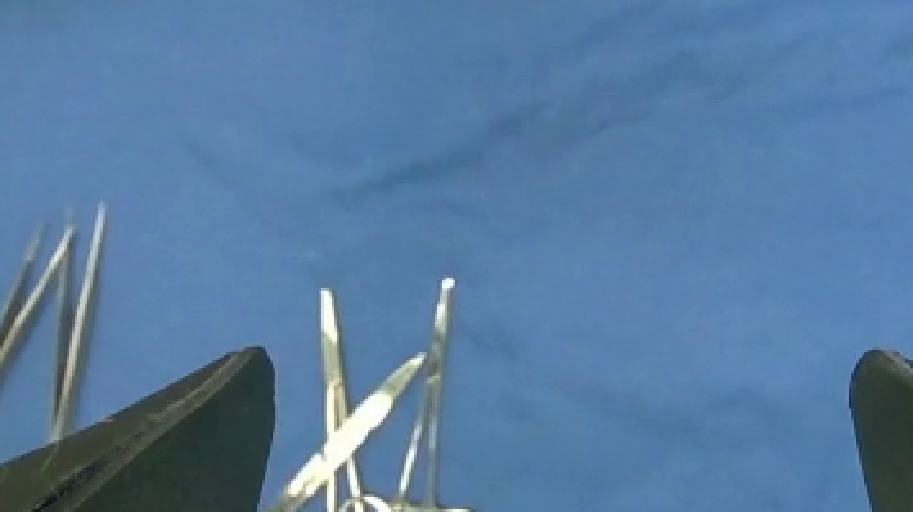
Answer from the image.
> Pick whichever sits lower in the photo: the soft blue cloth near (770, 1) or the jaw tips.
the jaw tips
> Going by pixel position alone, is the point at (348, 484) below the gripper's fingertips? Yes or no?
yes
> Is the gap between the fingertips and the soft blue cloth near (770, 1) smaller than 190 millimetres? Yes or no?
no
